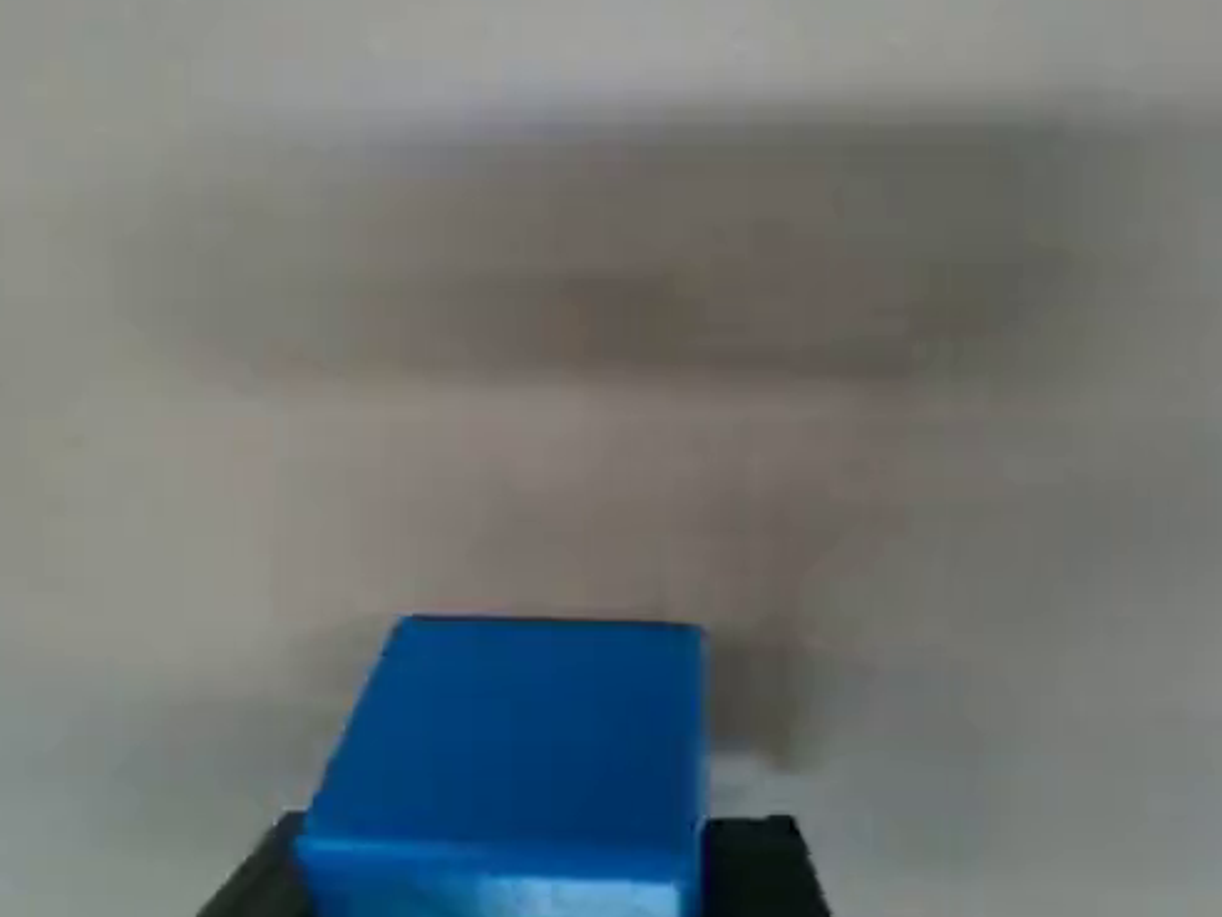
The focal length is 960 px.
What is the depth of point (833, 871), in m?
0.182
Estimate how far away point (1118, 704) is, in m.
0.157
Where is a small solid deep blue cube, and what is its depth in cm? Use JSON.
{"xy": [500, 841], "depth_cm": 11.4}
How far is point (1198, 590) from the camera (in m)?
0.145
